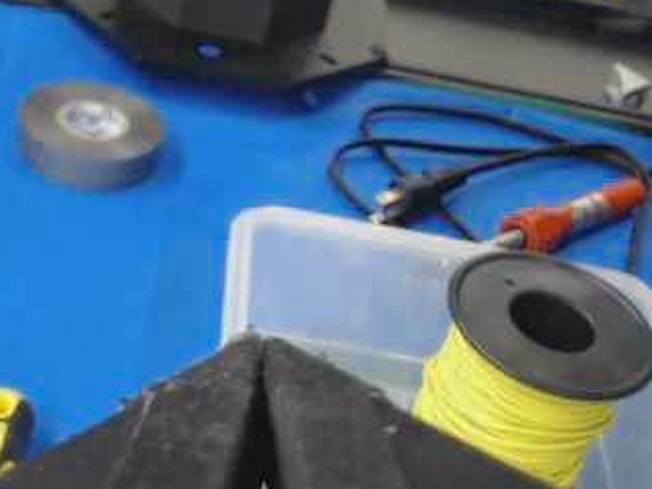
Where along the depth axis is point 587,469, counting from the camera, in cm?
51.5

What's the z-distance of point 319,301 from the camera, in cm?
53.8

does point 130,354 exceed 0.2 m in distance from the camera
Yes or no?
Yes

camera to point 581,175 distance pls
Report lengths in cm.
72.7

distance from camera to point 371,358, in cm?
54.8

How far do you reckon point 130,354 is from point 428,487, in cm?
44.3

